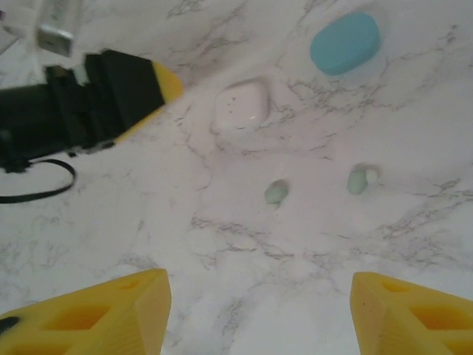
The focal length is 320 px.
Measured against the claw, the white case at pixel (242, 103) lies left.
In the eye-in-hand camera, the up/down gap between the gripper's aim and the closed light blue case at pixel (345, 42) is 2 inches up.
The closed light blue case at pixel (345, 42) lies to the gripper's right.
The gripper's remaining advance to be level with the closed light blue case at pixel (345, 42) is 9 inches.
The forward distance from the fingertips along the approach axis to the white case at pixel (242, 103) is 10 inches.
